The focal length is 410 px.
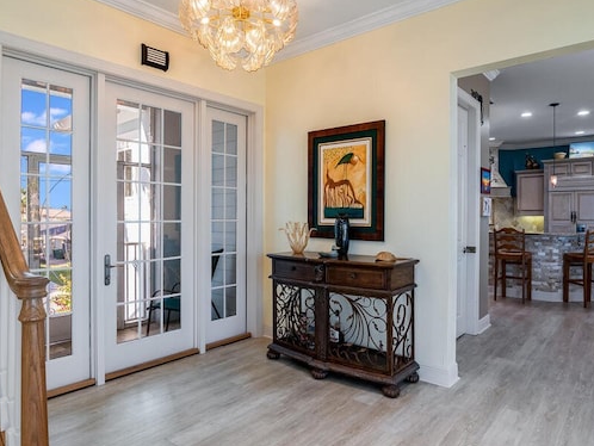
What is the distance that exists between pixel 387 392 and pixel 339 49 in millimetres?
2982

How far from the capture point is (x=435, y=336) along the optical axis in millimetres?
3199

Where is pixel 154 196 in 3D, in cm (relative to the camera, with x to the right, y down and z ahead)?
(-125, -24, 366)

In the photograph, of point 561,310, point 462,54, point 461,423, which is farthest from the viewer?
point 561,310

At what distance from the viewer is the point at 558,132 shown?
878 centimetres

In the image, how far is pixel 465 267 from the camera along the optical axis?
14.5ft

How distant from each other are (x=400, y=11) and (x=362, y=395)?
9.98 ft

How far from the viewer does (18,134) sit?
9.50ft

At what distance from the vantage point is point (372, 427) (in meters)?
2.56

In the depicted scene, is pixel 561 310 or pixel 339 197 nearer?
pixel 339 197

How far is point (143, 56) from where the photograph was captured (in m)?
3.40

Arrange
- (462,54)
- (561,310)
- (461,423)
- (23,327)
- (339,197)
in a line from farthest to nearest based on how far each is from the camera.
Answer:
1. (561,310)
2. (339,197)
3. (462,54)
4. (461,423)
5. (23,327)

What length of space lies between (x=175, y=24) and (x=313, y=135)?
152 cm

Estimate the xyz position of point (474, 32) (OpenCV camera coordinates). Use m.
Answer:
(1.31, -1.41, 2.98)

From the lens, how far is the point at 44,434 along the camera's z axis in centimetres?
145

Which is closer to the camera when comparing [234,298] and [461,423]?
[461,423]

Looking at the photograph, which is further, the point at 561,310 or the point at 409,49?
the point at 561,310

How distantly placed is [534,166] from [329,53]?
303 inches

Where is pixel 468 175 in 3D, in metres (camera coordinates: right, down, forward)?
(1.90, -0.52, 4.46)

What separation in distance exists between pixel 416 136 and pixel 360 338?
5.92 feet

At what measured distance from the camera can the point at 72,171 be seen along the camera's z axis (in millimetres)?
3165

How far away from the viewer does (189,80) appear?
3738mm

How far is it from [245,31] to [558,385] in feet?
11.4
